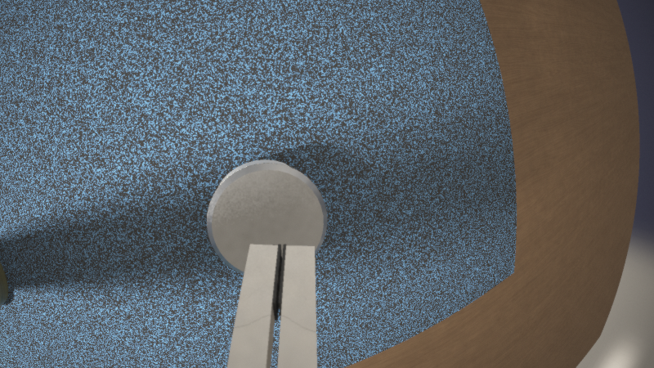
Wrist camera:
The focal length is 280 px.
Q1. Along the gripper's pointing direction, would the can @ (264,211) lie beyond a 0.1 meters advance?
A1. no

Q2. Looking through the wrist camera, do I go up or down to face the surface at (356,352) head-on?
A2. down

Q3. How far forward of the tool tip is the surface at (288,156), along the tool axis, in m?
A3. 0.100 meters

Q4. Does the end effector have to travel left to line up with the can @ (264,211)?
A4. yes

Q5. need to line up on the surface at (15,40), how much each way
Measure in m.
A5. left 0.270 meters, up 0.137 meters

